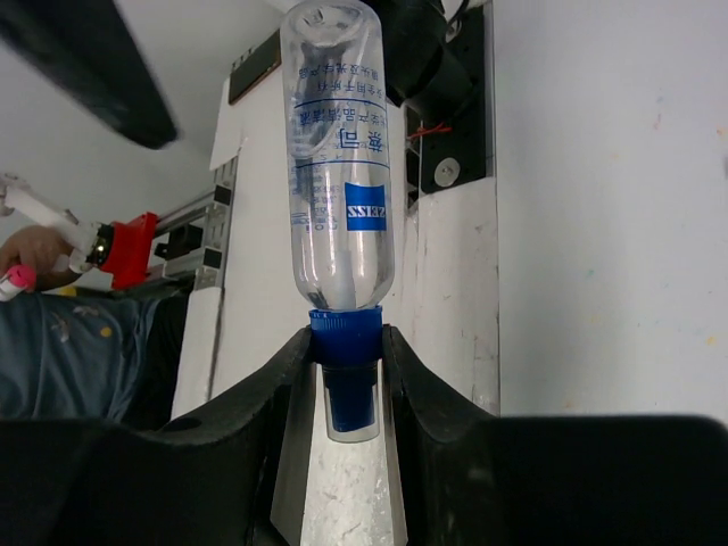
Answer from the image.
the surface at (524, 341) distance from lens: 36 cm.
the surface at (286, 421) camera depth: 9 cm.
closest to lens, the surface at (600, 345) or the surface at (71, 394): The surface at (600, 345).
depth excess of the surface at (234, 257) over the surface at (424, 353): 30 cm.
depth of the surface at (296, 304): 58 cm.
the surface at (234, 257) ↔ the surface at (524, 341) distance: 51 cm.
